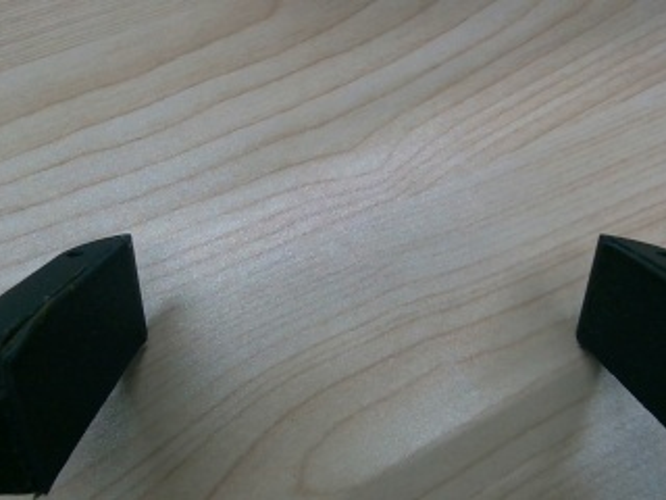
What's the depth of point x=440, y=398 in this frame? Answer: roughly 4.5in
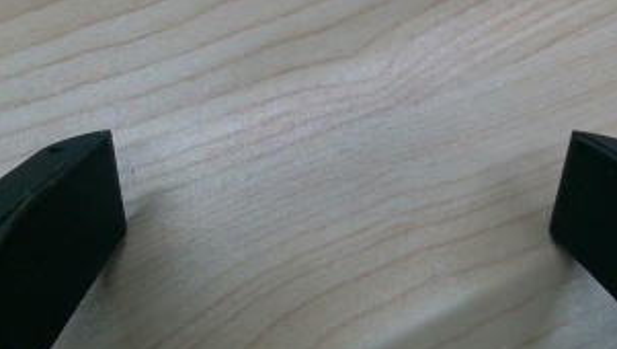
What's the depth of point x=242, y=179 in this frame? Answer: roughly 4.9in
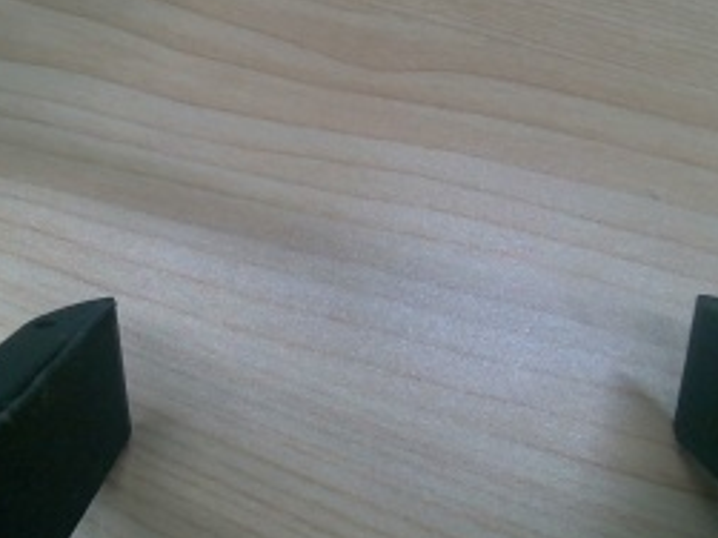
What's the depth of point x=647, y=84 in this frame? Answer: roughly 4.3in
